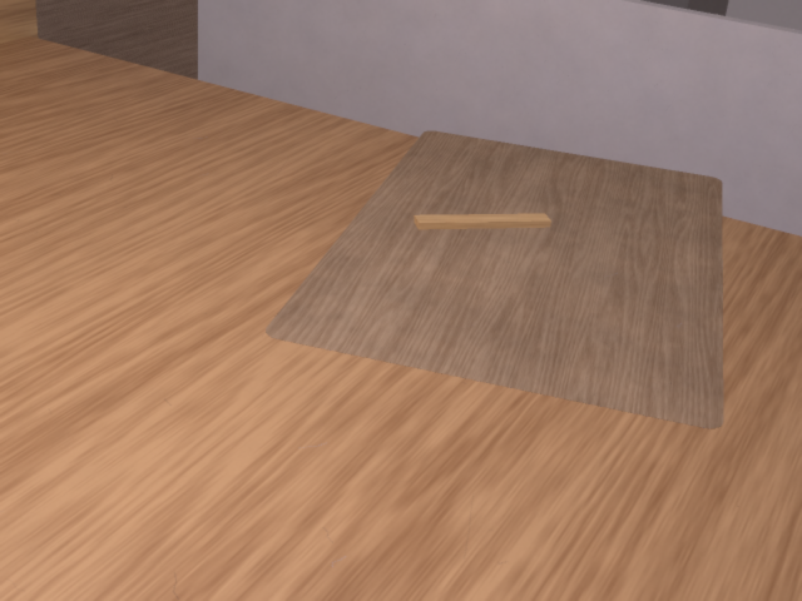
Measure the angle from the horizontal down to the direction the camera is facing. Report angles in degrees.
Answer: roughly 27 deg
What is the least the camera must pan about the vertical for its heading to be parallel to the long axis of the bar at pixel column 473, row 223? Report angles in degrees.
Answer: roughly 74 deg
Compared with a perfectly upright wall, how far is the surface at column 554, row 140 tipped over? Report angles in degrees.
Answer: roughly 0 deg
